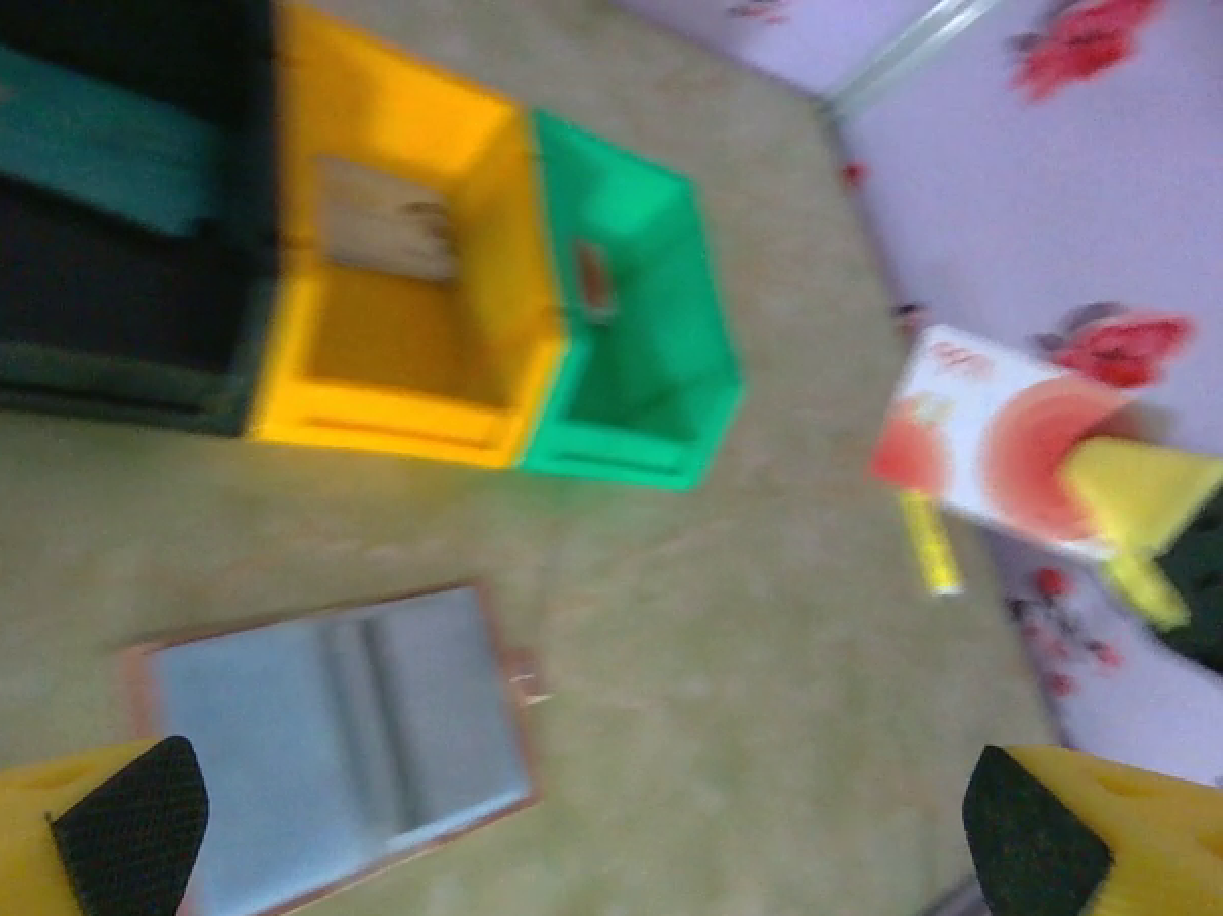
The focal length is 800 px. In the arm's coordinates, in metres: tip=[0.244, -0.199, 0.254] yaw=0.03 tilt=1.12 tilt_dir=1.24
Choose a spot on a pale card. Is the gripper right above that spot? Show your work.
Pale card: at (1001, 445)
Spot straight below the gripper: (166, 836)
Error right in the picture ~ 0.185 m
Error up in the picture ~ 0.118 m
Picture right, in the arm's axes = (cos(yaw), sin(yaw)) = (cos(0.03), sin(0.03)) = (1.000, 0.030)
Picture up, in the arm's axes = (-sin(yaw), cos(yaw)) = (-0.030, 1.000)
Move = error right * picture right + error up * picture up = 0.185 * (1.000, 0.030) + 0.118 * (-0.030, 1.000) = (0.181, 0.124) m
Target = tip + move = (0.244, -0.199) + (0.181, 0.124) = (0.425, -0.075) m
Length of the move = sqrt(0.181**2 + 0.124**2) = 0.219 m
Lined up (within 0.02 m)? 0.219 >= 0.02, so no
